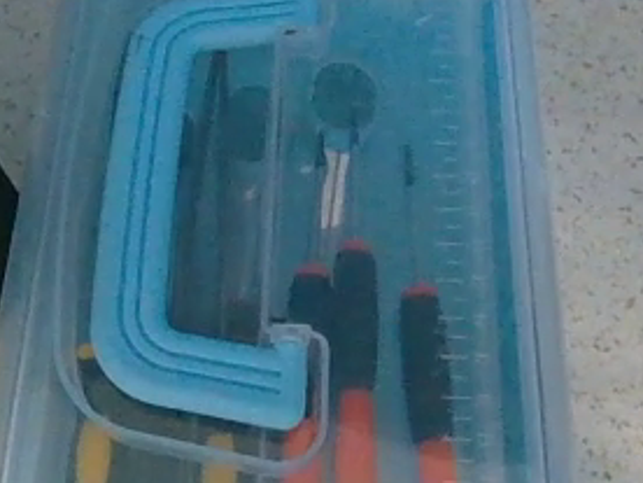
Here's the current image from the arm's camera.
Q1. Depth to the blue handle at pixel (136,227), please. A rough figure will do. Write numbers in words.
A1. Twenty-four centimetres

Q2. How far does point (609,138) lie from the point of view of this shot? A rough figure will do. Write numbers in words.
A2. Forty centimetres

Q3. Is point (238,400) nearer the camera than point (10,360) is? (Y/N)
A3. Y

